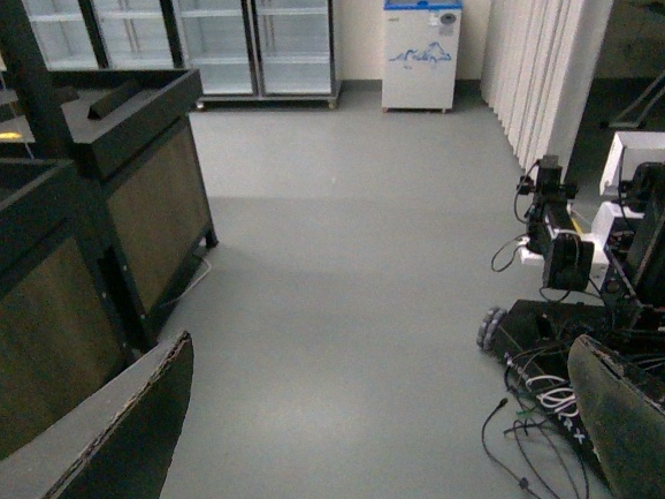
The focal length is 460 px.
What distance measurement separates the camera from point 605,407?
8.7 cm

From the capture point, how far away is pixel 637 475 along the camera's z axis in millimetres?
80

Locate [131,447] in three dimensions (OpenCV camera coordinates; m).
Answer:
(-0.034, 0.033, 0.077)

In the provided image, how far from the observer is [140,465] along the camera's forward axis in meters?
0.08

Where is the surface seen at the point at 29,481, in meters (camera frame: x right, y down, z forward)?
(-0.040, 0.031, 0.062)

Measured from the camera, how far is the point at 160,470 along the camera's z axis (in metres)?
0.09

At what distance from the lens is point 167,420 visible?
0.09m

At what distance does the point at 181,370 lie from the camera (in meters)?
0.09

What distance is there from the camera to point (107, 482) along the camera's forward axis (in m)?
0.07

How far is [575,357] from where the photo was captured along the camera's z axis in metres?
0.10

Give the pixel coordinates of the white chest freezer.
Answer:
[421,51]
